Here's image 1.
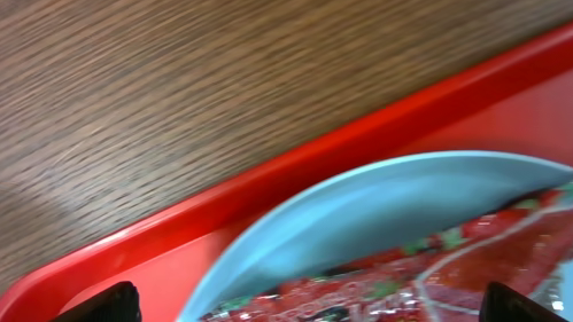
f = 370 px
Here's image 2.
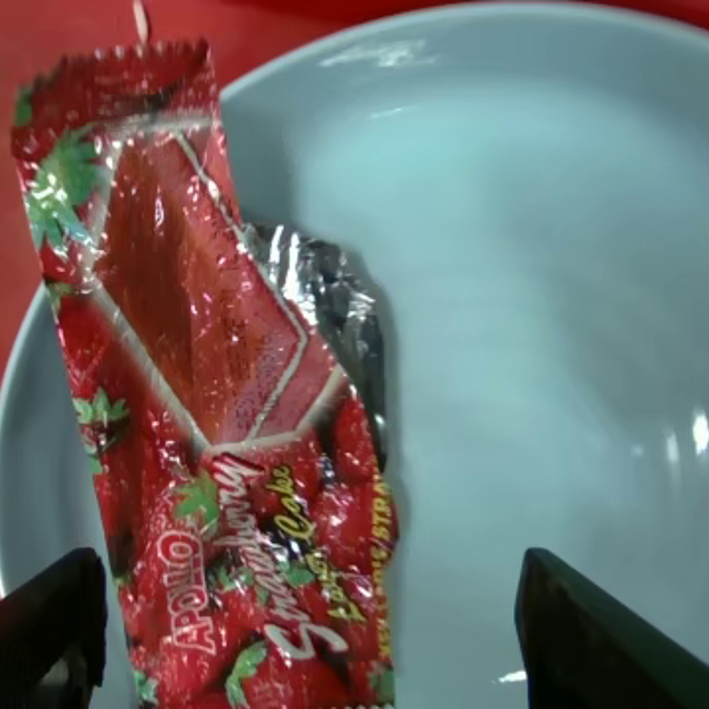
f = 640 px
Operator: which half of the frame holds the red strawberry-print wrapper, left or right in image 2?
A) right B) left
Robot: B) left
